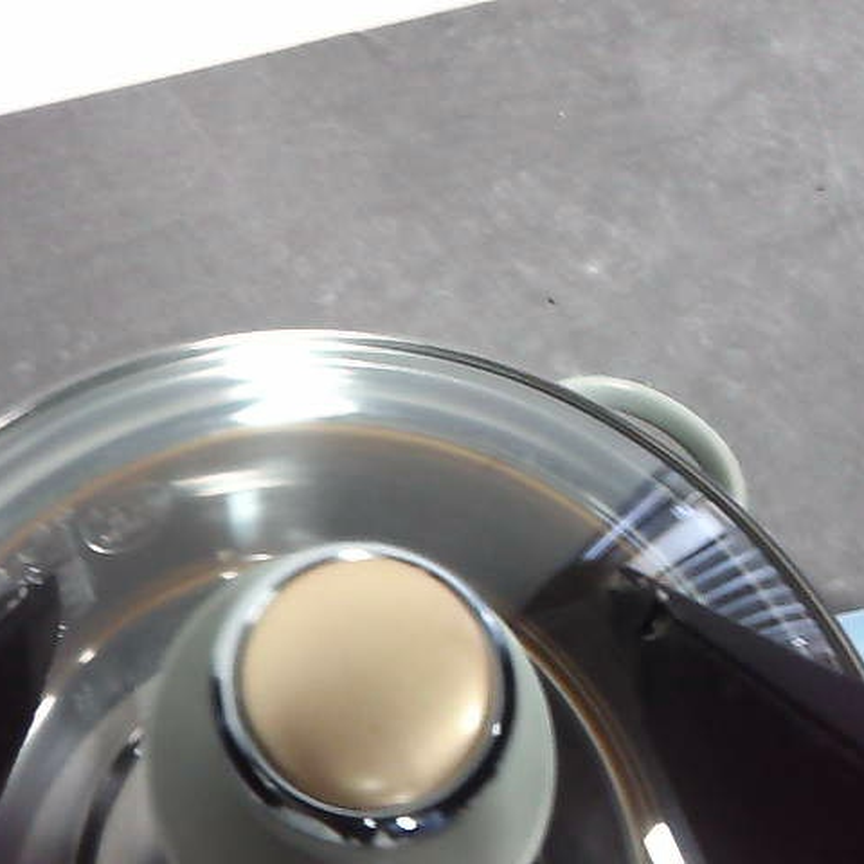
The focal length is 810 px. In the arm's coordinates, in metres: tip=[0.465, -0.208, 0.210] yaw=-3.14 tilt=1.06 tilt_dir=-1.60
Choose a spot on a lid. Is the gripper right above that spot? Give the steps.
Lid: pixel (202, 459)
Where the gripper would land: (336, 597)
Offset right in the image ≈ -0.035 m
Offset up in the image ≈ 0.078 m
Image right, in the arm's axes = (cos(yaw), sin(yaw)) = (cos(-3.14), sin(-3.14)) = (-1.000, -0.002)
Image up, in the arm's axes = (-sin(yaw), cos(yaw)) = (0.002, -1.000)
Move = offset right × image right + offset up × image up = -0.035 × (-1.000, -0.002) + 0.078 × (0.002, -1.000) = (0.035, -0.078) m
Goal = tip + move = (0.465, -0.208) + (0.035, -0.078) = (0.500, -0.286) m
Distance to move = √(0.035² + (-0.078)²) = 0.085 m
Lined up (within 0.02 m)? 0.085 ≥ 0.02, so no
